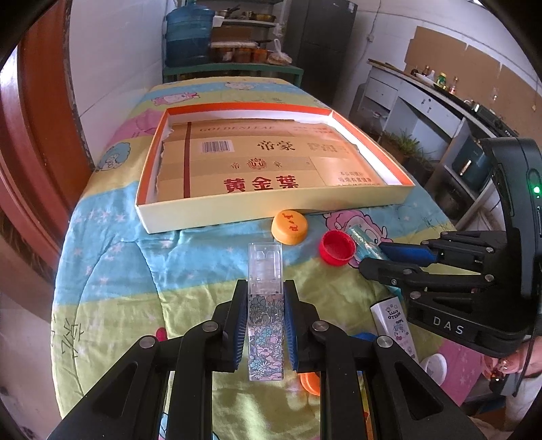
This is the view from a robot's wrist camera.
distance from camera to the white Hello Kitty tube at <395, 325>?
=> Approximately 0.122 m.
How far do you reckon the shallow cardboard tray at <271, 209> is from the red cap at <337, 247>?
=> Approximately 0.062 m.
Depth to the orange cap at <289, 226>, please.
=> Approximately 0.166 m.
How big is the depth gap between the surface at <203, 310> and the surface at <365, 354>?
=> Approximately 0.063 m.
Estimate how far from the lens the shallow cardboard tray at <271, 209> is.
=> Approximately 0.173 m.
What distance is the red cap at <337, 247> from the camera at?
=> Approximately 0.160 m.
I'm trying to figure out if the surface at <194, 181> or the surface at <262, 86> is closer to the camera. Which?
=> The surface at <194, 181>.
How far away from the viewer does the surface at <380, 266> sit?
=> Approximately 0.140 m.
